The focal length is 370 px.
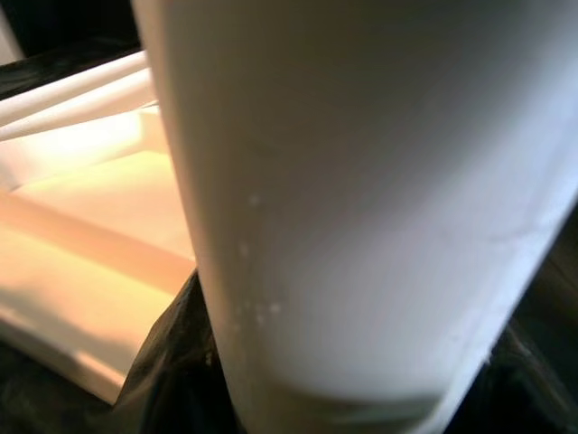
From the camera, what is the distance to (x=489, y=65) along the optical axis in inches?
1.63

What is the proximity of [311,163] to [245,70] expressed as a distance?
0.044 feet

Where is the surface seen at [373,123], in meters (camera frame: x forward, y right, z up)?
(0.043, 0.010, 0.010)

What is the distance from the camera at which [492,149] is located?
0.046m

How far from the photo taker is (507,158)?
0.047 m

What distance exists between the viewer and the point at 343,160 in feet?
0.147

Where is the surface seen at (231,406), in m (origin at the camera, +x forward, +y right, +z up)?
(0.063, -0.010, -0.033)

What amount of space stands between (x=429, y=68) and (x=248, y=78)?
0.021m

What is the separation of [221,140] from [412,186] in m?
0.025

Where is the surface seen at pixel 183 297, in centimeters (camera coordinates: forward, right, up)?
(6.7, -1.9, -1.5)

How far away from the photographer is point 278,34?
0.041m

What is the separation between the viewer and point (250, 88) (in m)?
0.044

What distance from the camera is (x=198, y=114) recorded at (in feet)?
0.162

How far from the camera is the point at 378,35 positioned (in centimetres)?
3.9

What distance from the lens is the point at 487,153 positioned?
0.046 meters
